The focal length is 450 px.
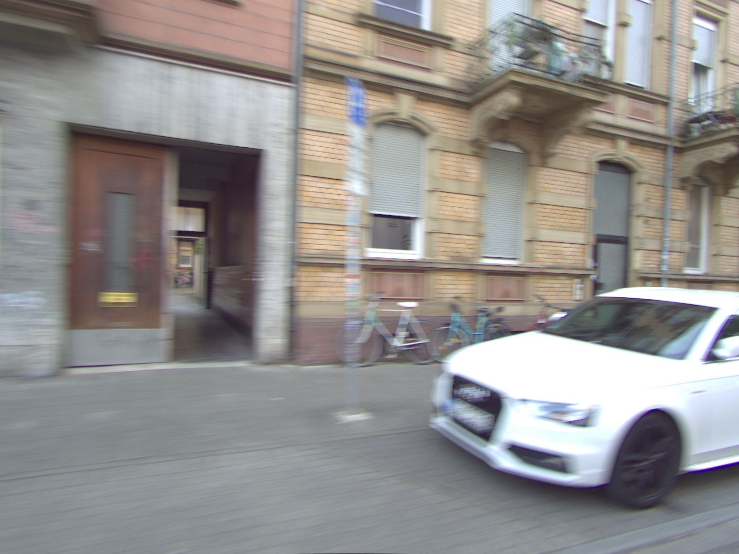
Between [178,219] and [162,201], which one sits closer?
[162,201]

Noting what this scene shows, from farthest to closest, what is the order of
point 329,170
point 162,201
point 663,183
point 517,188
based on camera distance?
point 663,183 > point 517,188 > point 329,170 > point 162,201

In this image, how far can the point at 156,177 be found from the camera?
6.23 m

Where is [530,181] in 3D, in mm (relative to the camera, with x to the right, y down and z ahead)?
(3021, -1720, 8657)

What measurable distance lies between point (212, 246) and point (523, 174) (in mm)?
10510

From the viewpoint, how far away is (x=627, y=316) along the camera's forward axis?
524cm

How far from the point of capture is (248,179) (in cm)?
780

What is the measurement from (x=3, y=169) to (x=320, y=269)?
4.11 meters

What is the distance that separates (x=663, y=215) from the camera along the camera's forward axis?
10.1 meters

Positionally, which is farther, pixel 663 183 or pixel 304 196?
pixel 663 183

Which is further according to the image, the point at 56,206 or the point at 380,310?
the point at 380,310

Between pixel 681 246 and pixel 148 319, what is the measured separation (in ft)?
36.3

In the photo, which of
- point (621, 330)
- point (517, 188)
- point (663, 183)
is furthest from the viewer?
point (663, 183)

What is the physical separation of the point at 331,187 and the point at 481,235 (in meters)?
3.04

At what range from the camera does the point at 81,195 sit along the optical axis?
19.2 ft

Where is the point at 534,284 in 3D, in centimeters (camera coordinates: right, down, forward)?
(311, 13, 874)

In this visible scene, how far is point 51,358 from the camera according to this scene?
548 centimetres

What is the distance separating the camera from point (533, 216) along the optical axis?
8671 mm

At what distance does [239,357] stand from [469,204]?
4575 mm

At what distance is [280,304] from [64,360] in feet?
9.42

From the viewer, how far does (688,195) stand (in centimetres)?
1117

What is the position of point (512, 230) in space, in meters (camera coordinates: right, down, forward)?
(2.72, -0.85, 8.77)

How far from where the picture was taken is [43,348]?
5419mm
